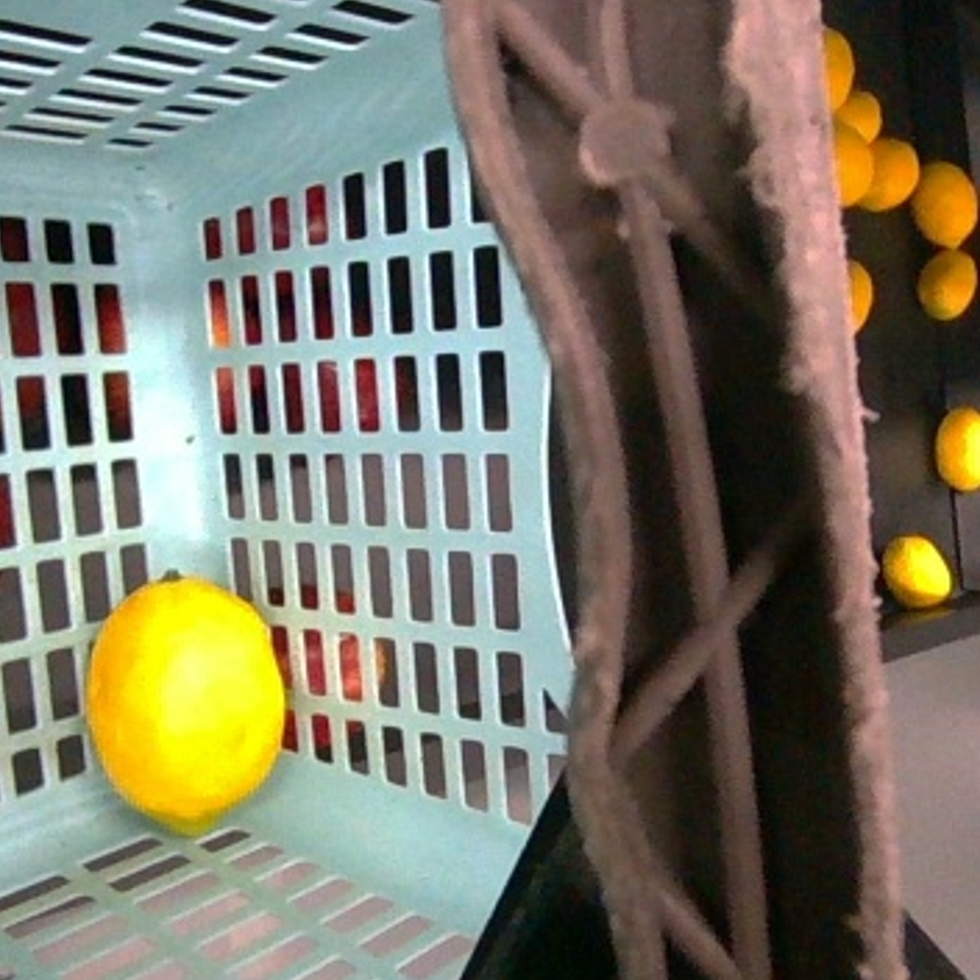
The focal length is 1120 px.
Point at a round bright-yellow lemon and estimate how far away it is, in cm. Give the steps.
Position in the image: (185, 697)
Endpoints: (107, 620), (266, 780)
Span in pixels = sqrt((266 - 107)^2 + (780 - 620)^2) = 226 px
Real span ≈ 5.9 cm
Distance from the camera = focal length * real span / span in pixels = 1120 * 5.9 / 226 = 29.2 cm
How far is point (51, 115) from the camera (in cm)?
27.3
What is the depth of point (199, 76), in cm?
25.4
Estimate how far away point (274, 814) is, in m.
0.304
